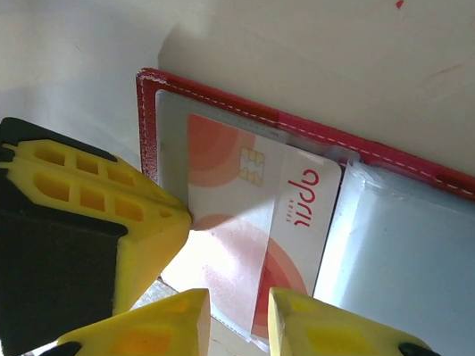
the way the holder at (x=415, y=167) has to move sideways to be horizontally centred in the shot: left.
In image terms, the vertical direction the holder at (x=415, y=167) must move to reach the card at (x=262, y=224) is down.
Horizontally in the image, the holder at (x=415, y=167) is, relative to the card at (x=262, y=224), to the right.
